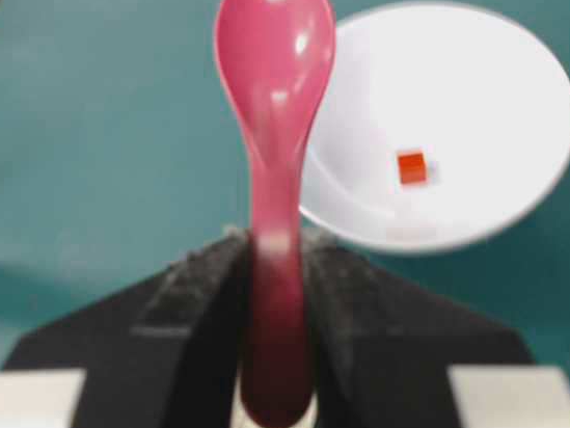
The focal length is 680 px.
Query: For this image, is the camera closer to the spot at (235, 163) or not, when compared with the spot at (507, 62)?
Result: No
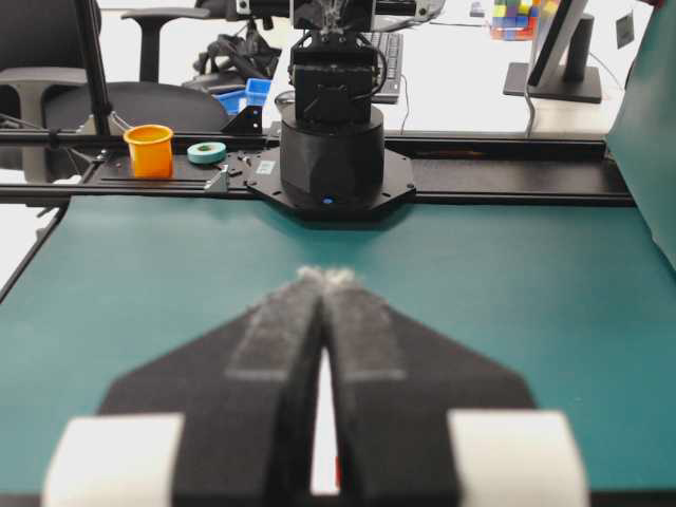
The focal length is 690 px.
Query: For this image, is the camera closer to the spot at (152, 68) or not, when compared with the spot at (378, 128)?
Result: No
